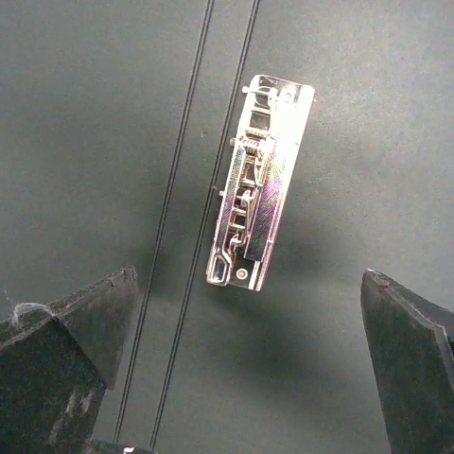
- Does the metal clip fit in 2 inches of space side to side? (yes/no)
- Yes.
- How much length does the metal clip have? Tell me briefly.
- around 4.0 inches
